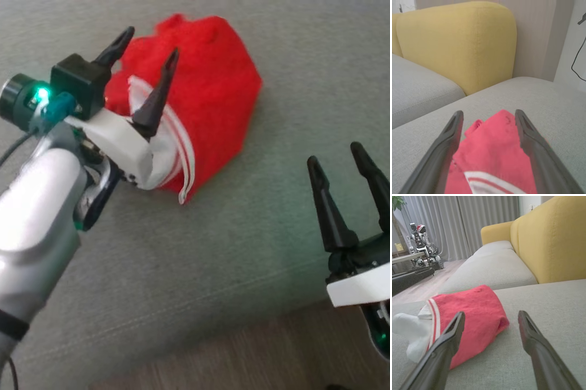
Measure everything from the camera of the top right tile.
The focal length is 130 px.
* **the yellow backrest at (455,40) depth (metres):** 0.600
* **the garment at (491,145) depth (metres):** 0.151
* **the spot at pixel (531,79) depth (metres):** 0.643
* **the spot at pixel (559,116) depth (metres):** 0.346
